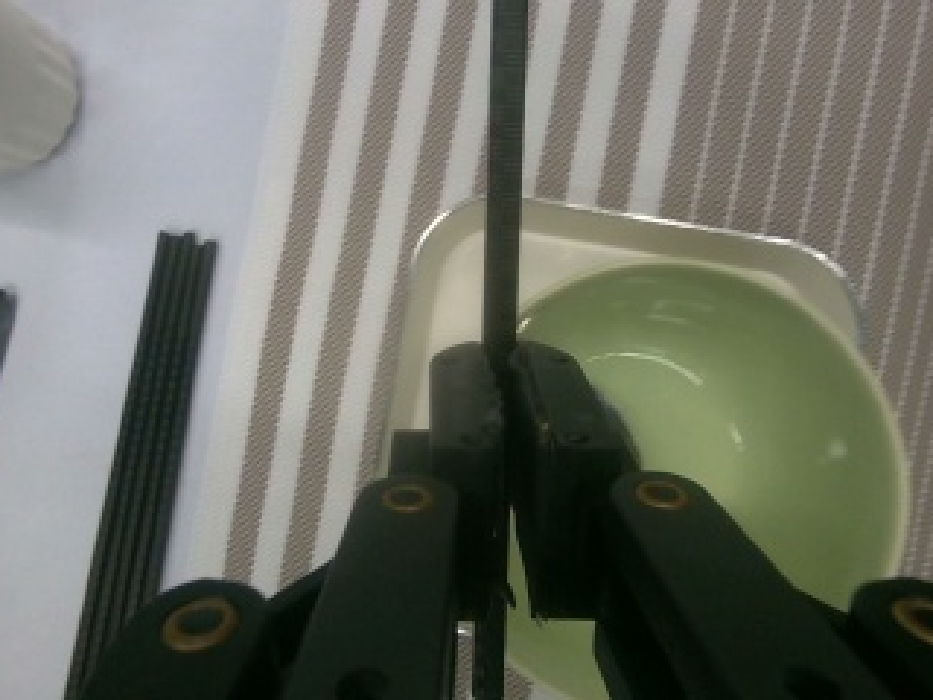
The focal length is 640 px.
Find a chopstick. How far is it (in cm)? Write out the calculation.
Pixel: (138, 511)
Edge pixels: (114, 461), (177, 474)
Span in pixels = sqrt((177 - 114)**2 + (474 - 461)**2) = 64 px
Actual span ~ 2.5 cm
Depth = focal length * actual span / span in pixels = 640 * 2.5 / 64 = 25.0 cm
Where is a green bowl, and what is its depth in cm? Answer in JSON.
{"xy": [733, 380], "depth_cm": 20.8}
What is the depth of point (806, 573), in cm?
18.6
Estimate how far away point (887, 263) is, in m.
0.22
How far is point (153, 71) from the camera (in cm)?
24.8
